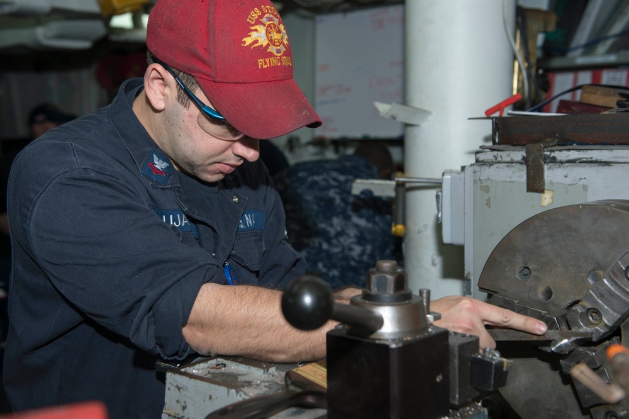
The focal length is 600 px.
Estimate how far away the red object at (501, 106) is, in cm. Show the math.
Opposite edges: (485, 115), (522, 95)
Physical size ≈ 10.5 cm
Size in pixels = √((522 − 485)² + (115 − 95)²) = 42 px
Distance from the camera = focal length × physical size ÷ size in pixels = 600 × 10.5 ÷ 42 = 150.0 cm
